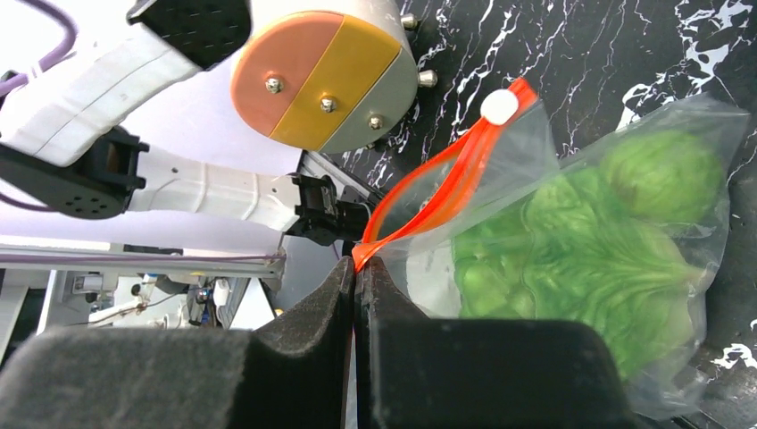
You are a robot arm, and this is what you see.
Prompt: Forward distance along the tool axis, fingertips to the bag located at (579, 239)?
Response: 6.9 cm.

